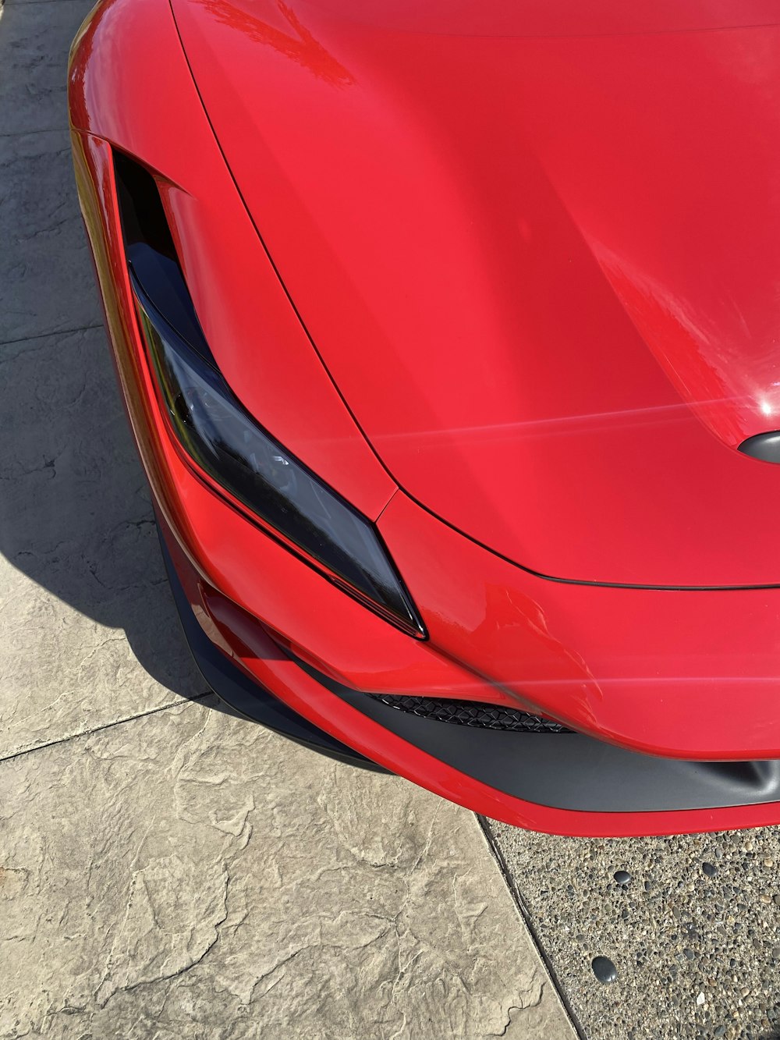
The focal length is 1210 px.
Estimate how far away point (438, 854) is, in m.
1.76
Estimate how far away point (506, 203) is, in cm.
154.1
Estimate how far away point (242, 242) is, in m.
1.50
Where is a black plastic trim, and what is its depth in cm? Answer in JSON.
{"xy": [251, 690], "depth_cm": 160.8}
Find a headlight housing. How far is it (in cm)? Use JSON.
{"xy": [235, 427], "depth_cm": 142.0}
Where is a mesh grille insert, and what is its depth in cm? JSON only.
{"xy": [473, 715], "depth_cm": 150.2}
